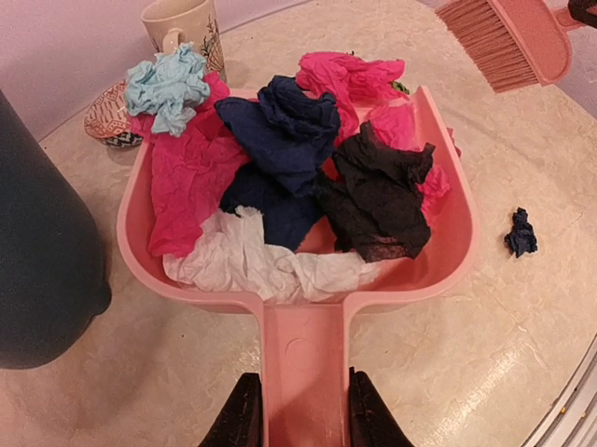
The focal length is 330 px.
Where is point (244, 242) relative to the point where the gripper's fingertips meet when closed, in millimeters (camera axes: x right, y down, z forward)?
(-20, -44, 21)

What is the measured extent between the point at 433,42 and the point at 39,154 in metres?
0.576

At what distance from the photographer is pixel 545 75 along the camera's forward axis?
232 mm

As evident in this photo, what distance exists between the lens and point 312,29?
0.501m

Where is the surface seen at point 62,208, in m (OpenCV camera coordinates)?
(-0.195, -0.013, 0.222)

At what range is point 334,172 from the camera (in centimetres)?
12.6

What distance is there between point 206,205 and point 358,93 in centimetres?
8.9

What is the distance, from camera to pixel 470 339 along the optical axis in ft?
0.835

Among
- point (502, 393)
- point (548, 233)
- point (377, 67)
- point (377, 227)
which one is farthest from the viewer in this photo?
point (548, 233)

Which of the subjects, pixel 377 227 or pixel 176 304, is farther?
pixel 176 304

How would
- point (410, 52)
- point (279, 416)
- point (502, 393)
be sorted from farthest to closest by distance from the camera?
point (410, 52) > point (502, 393) > point (279, 416)

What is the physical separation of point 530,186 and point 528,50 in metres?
0.169

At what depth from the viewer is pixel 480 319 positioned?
0.859ft

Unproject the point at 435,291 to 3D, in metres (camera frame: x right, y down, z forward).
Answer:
(0.043, 0.021, 0.097)

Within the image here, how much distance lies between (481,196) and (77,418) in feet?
1.577

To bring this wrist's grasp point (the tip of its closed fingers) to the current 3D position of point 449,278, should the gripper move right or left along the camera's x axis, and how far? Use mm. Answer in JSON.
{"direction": "right", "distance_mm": 48}

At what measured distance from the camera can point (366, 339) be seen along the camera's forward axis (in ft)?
0.865

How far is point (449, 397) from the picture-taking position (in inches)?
9.15

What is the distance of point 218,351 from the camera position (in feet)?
0.870

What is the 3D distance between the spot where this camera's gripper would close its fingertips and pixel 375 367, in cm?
18.2

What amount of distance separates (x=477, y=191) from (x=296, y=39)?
0.371 metres

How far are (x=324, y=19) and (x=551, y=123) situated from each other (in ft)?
1.400

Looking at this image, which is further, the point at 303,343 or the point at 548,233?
the point at 548,233

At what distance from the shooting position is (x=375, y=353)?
0.257 metres

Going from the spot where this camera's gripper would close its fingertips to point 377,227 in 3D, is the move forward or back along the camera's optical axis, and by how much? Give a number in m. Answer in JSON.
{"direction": "forward", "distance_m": 0.021}

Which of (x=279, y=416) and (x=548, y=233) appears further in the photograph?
(x=548, y=233)

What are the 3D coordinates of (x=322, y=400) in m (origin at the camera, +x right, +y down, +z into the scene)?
(0.006, 0.046, 0.077)
